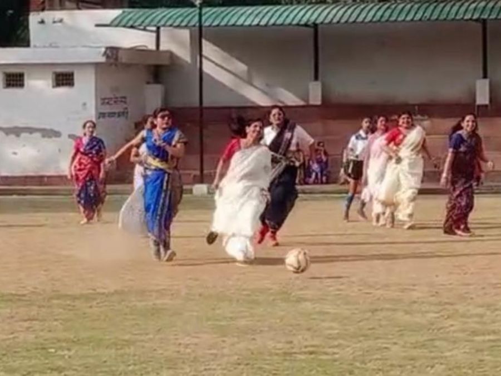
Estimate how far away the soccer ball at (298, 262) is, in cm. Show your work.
Endpoints: (284, 260), (310, 260)
Physical size ≈ 24.5 cm
Size in pixels = 310 − 284 = 26 px
Focal length ≈ 1540 px
Depth = focal length × physical size ÷ size in pixels = 1540 × 24.5 ÷ 26 = 1451.2 cm
